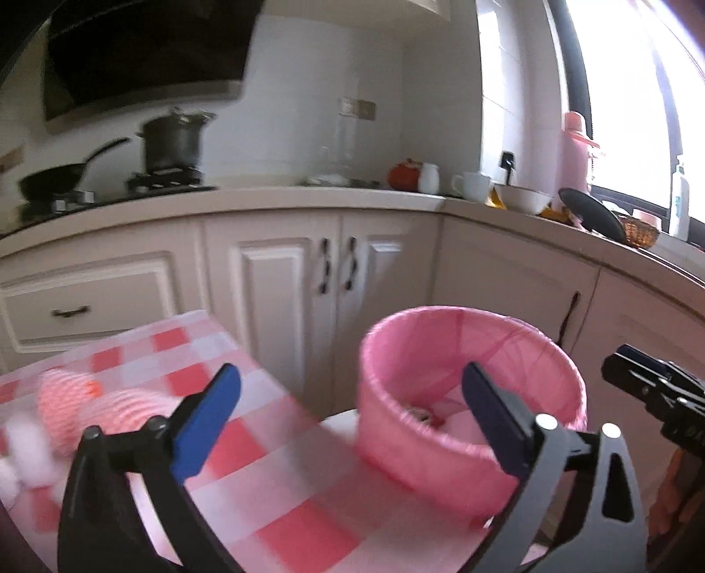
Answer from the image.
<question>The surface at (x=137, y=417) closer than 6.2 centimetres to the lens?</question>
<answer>no</answer>
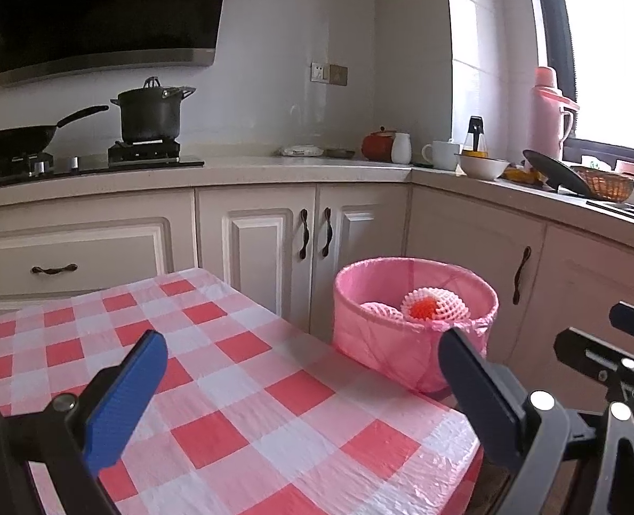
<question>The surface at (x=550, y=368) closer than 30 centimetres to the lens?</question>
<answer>no</answer>
